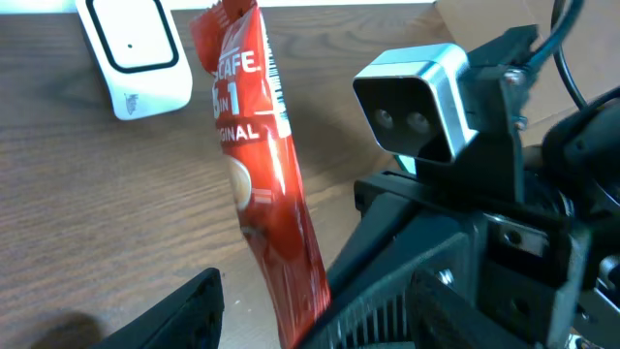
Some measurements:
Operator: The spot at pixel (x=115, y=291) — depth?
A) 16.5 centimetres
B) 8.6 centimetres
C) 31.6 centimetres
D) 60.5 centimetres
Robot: C
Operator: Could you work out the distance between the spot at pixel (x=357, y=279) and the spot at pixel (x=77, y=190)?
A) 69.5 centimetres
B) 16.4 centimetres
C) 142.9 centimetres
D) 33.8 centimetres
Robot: D
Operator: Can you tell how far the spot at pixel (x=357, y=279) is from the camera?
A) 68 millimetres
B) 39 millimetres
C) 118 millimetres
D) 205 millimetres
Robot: C
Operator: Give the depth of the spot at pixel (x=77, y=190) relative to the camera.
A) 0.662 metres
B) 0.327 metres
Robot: B
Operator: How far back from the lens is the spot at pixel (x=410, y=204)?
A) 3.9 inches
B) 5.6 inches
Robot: B
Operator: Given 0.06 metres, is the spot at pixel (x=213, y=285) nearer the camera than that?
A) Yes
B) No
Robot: B
